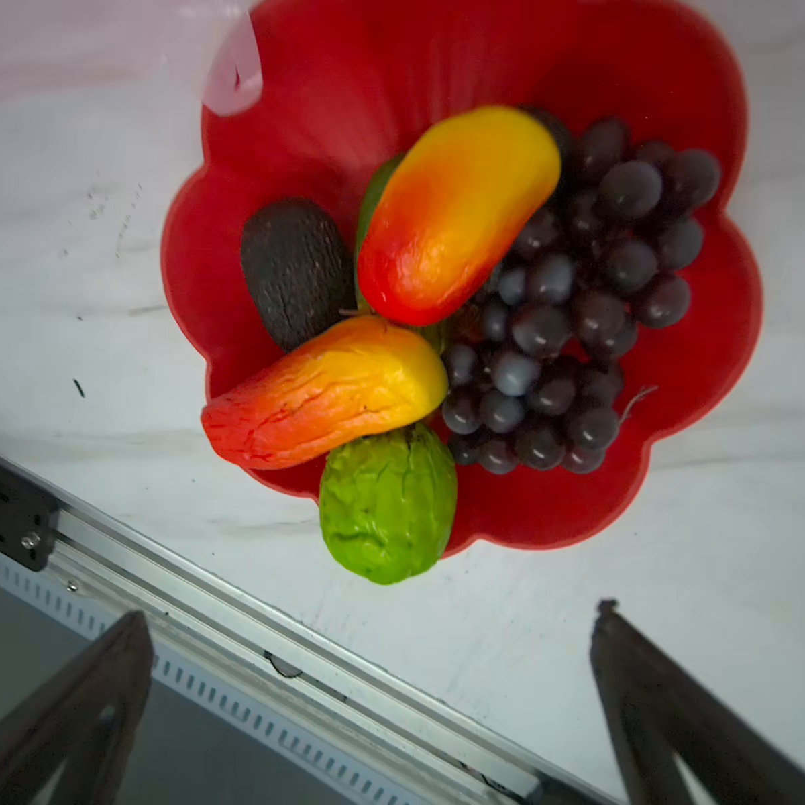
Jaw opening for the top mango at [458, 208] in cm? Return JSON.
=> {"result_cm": 4.7}
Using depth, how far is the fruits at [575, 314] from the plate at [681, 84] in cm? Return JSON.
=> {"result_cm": 9.0}
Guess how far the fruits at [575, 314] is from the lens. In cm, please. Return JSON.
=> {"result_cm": 15.4}
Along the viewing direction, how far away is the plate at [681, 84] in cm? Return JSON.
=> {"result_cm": 16.2}
